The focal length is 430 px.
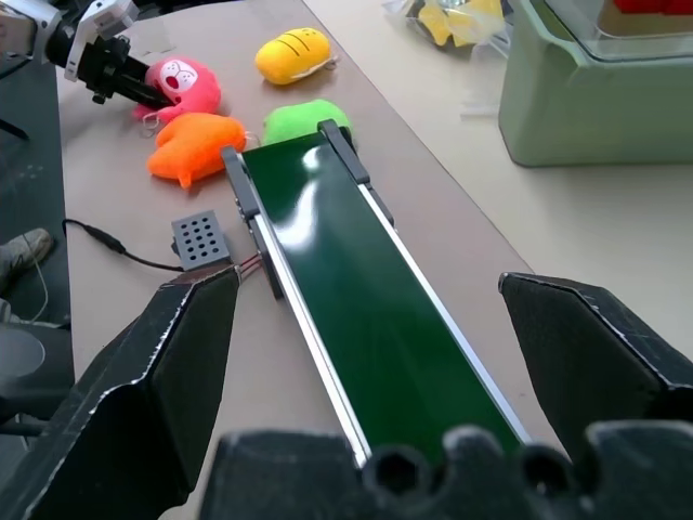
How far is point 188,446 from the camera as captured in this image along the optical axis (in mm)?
68

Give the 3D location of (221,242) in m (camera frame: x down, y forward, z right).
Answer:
(-0.014, 0.355, -0.099)

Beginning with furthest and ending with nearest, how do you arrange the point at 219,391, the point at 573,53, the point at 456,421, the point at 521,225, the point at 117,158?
the point at 117,158 > the point at 521,225 > the point at 573,53 > the point at 456,421 > the point at 219,391

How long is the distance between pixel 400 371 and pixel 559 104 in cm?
27.8

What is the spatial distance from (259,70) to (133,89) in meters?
0.15

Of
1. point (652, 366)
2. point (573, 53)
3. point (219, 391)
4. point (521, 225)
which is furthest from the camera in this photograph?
point (521, 225)

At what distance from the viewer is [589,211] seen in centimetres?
40.9

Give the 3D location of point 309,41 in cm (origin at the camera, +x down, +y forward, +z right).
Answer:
(-26.9, 52.6, -3.9)

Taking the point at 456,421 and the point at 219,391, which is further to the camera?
the point at 456,421

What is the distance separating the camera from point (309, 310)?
10.95 inches

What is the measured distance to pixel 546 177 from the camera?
438 millimetres

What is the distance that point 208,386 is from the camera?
78mm

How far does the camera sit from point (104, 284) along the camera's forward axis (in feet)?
1.20

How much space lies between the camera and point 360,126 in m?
0.49

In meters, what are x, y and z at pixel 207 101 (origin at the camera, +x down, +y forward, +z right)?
(-0.176, 0.475, -0.149)

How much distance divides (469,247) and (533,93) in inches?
5.77

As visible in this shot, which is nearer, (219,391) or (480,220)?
(219,391)

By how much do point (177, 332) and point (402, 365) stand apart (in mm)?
206

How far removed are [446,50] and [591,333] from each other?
23.88 inches

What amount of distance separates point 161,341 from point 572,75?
0.38m

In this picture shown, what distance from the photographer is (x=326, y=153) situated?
0.37 meters

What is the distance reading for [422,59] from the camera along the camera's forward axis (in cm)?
57.6

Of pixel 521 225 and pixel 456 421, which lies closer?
pixel 456 421
